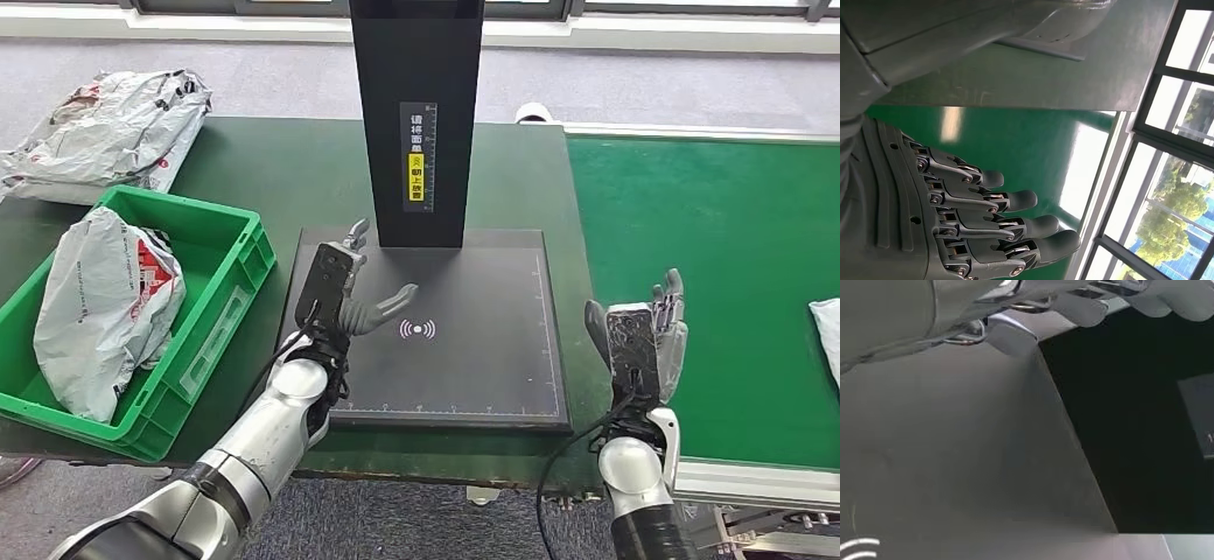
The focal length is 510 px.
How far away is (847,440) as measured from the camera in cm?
24.6

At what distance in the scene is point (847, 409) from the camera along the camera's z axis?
249 millimetres

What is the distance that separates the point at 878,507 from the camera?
0.251 metres

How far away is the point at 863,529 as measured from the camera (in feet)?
0.801

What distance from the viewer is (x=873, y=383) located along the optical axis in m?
0.260
